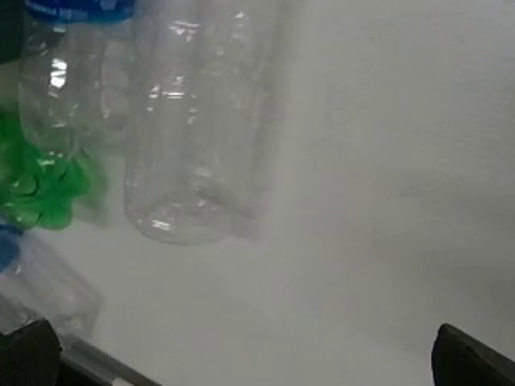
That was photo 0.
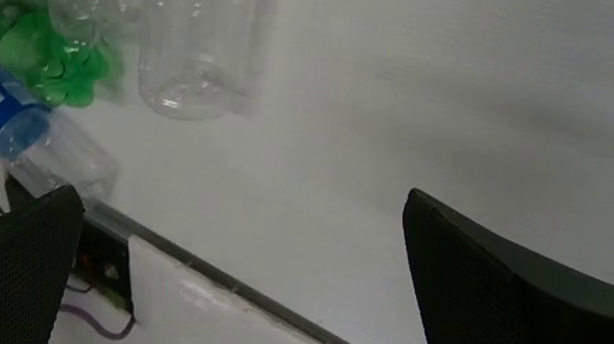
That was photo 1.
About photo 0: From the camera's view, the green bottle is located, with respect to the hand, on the left.
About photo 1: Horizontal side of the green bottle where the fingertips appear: right
